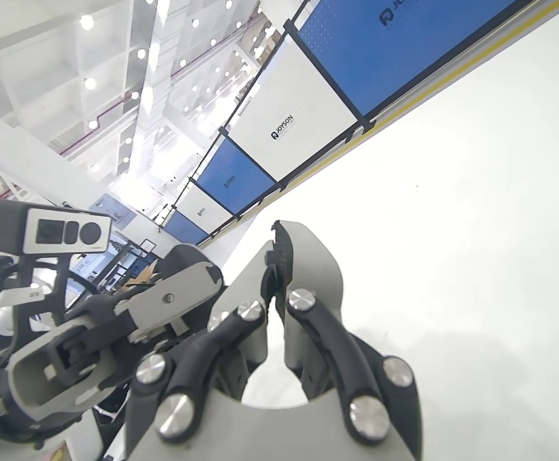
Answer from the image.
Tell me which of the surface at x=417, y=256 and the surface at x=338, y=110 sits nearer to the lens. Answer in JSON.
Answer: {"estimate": "surface at x=417, y=256"}
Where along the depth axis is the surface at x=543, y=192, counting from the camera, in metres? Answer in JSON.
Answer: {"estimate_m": 0.18}
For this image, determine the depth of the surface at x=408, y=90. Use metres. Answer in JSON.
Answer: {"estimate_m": 2.07}
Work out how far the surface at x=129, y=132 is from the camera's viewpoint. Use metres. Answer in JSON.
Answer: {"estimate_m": 6.57}
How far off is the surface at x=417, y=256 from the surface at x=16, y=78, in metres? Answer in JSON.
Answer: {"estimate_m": 6.96}
